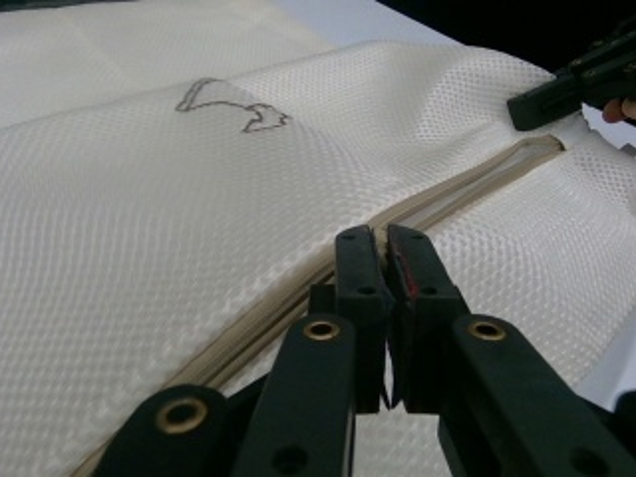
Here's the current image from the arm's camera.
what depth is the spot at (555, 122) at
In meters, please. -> 0.274 meters
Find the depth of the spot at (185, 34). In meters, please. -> 0.382 meters
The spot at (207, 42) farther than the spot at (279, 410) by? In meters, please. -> 0.323 meters
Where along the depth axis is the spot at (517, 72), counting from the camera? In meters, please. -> 0.286 meters
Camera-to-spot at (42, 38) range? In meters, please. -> 0.336 meters
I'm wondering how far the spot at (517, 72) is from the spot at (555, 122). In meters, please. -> 0.043 meters
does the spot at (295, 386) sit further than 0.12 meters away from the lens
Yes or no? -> no
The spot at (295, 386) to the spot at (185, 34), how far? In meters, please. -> 0.394 meters
